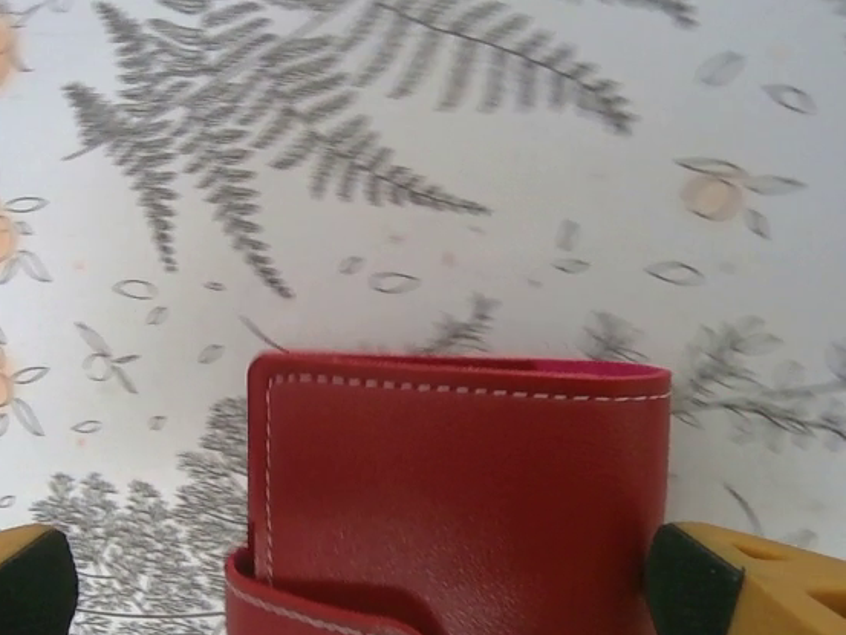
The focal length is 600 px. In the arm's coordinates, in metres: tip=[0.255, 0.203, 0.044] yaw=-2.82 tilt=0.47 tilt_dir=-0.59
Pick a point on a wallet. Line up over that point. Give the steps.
Wallet: pixel (456, 511)
Where the gripper would land: (372, 539)
Error right in the picture ~ 0.014 m
Error up in the picture ~ 0.007 m
Picture right, in the arm's axes = (cos(yaw), sin(yaw)) = (cos(-2.82), sin(-2.82)) = (-0.949, -0.316)
Picture up, in the arm's axes = (-sin(yaw), cos(yaw)) = (0.316, -0.949)
Move = error right * picture right + error up * picture up = 0.014 * (-0.949, -0.316) + 0.007 * (0.316, -0.949) = (-0.011, -0.011) m
New position = tip + move = (0.255, 0.203) + (-0.011, -0.011) = (0.244, 0.192) m
Distance to move = sqrt((-0.011)**2 + (-0.011)**2) = 0.016 m
Lined up before moving (within 0.02 m)? 0.016 < 0.02, so yes
